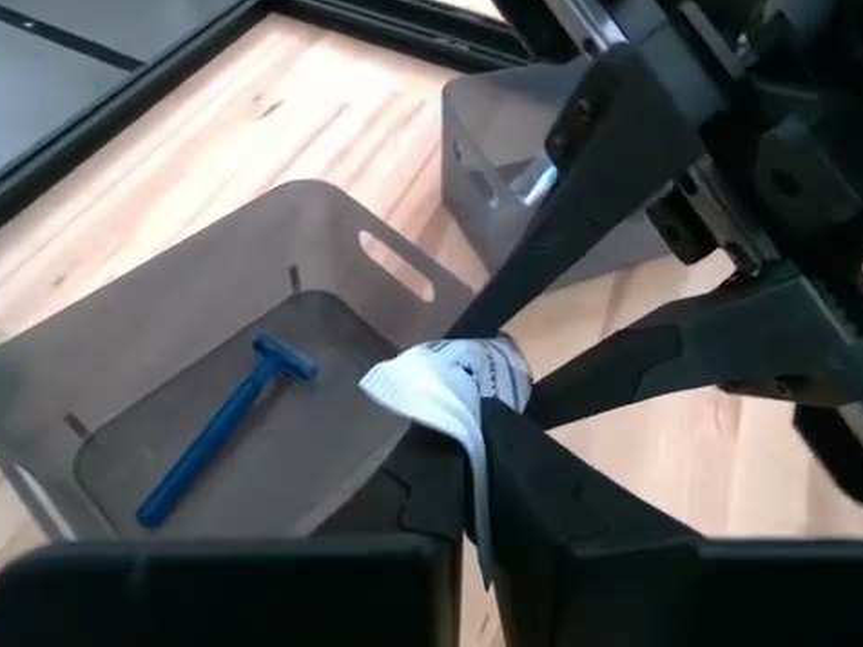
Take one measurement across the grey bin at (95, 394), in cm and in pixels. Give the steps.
True size ≈ 19.8 cm
Edge pixels: (31, 509), (445, 272)
Size in pixels = √((445 − 31)² + (509 − 272)²) = 477 px
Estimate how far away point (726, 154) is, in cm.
13.3
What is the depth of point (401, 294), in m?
0.326
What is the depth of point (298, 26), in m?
0.558
